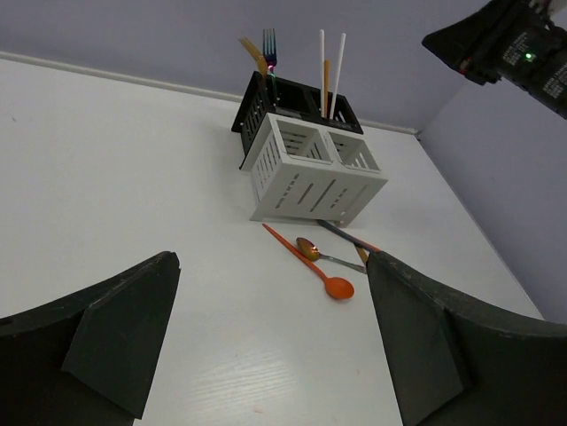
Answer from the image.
The vector from the orange spoon seen at (337, 286) to the caddy seen at (310, 177) has a length of 16.7 centimeters.
Depth comparison of the spot at (426, 102) and the spot at (266, 325): the farther is the spot at (426, 102).
The range from the camera to the orange spoon seen at (337, 286) is 52.1 centimeters.
